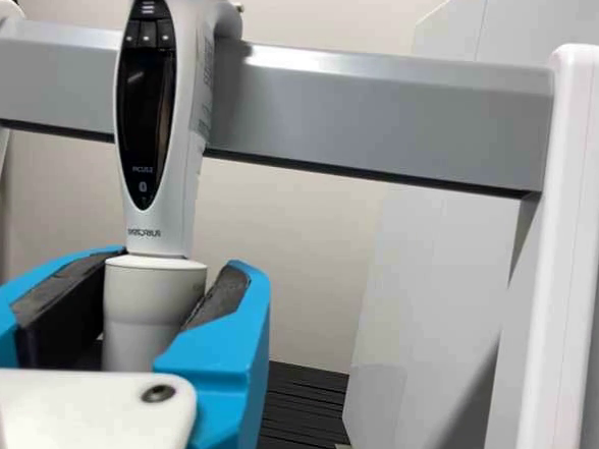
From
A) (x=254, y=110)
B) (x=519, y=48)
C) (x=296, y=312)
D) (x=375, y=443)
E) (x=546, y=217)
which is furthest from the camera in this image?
(x=296, y=312)

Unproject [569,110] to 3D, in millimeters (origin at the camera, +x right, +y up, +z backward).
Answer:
(100, 42, -167)

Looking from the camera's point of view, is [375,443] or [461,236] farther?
[375,443]

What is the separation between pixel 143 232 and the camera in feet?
0.39

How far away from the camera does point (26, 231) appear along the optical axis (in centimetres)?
94.2

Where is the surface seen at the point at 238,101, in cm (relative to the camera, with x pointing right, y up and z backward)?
(-2.5, 5.2, -18.8)

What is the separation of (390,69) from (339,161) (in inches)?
1.70

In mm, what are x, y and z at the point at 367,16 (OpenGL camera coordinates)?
(124, 381, -829)

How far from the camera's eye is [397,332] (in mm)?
378

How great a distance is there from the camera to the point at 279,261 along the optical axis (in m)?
0.86

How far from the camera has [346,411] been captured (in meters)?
0.49

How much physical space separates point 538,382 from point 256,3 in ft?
2.84

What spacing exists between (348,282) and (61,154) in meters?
0.63

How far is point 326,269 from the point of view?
0.84 meters

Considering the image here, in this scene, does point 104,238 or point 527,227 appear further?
point 104,238

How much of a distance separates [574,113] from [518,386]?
102mm

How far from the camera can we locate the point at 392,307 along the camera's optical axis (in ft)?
1.31

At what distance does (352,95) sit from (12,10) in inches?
6.71

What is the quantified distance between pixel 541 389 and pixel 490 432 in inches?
1.43

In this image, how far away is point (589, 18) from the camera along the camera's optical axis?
0.22m

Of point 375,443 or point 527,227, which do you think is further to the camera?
point 375,443

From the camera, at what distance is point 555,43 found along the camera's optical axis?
0.785ft

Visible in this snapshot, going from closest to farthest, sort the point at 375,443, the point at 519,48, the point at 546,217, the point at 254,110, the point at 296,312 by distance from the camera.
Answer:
the point at 546,217 < the point at 254,110 < the point at 519,48 < the point at 375,443 < the point at 296,312
